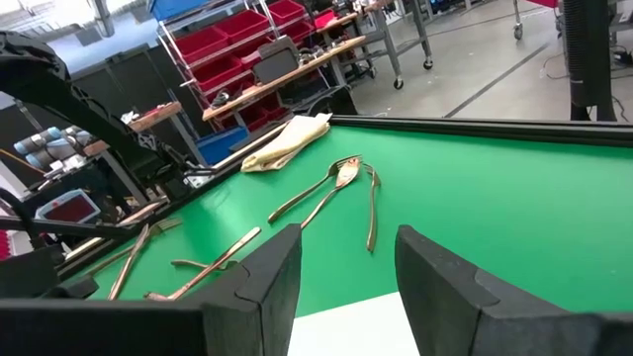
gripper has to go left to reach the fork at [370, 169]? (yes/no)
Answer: No.
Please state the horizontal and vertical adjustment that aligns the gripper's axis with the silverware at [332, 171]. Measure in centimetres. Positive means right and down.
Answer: 1.3, 11.3
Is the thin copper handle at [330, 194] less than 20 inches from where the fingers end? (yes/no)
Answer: Yes.
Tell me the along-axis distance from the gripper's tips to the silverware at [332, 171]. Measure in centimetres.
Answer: 39.0
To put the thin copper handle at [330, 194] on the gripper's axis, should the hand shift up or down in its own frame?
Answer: down
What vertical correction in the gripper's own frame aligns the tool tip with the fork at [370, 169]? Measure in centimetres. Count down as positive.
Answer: 9.5
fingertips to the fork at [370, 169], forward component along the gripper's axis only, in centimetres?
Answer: 34.8
